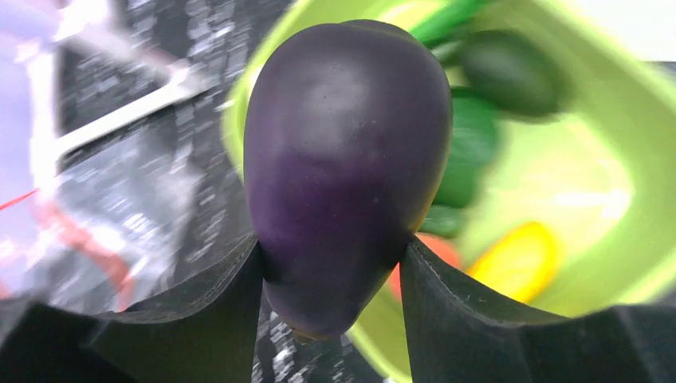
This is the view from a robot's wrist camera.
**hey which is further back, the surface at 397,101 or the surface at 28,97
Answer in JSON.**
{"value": "surface at 28,97"}

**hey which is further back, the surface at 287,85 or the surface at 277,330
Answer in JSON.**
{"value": "surface at 277,330"}

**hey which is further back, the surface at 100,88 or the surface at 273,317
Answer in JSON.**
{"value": "surface at 100,88"}

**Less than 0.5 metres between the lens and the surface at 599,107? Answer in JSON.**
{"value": true}

